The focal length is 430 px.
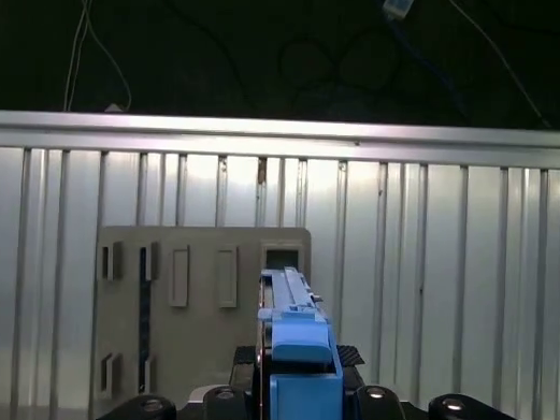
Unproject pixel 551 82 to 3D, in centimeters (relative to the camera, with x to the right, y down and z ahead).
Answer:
(80.5, -37.9, 127.1)

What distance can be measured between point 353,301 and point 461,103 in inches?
40.93

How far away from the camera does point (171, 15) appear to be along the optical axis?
49.49 inches

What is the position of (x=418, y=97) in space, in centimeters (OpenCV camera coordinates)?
(40.8, -33.3, 126.1)

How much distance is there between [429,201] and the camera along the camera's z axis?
0.427 meters

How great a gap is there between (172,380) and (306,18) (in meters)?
1.131

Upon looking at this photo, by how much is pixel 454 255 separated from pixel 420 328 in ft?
0.260

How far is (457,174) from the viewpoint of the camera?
0.427 metres

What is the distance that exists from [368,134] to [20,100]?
4.086ft

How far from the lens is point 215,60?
1.259 metres

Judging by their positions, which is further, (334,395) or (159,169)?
(159,169)

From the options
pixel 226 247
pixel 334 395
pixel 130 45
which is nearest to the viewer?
pixel 334 395

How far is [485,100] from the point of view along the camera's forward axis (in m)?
1.265

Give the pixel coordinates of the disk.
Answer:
(287,299)

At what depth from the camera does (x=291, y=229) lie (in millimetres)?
417

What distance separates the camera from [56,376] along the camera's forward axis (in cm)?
42.6

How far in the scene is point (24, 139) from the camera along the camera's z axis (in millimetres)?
420

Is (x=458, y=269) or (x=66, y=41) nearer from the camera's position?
(x=458, y=269)
